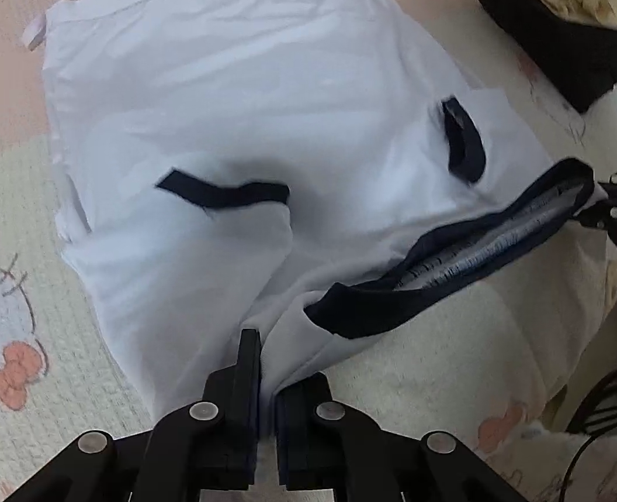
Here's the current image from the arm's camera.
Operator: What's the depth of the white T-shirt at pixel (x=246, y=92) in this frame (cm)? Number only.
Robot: 24.4
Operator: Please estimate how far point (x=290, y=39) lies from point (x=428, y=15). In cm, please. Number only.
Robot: 18.5
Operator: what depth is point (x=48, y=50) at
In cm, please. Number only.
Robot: 23.4
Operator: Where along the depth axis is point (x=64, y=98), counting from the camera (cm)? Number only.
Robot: 22.2
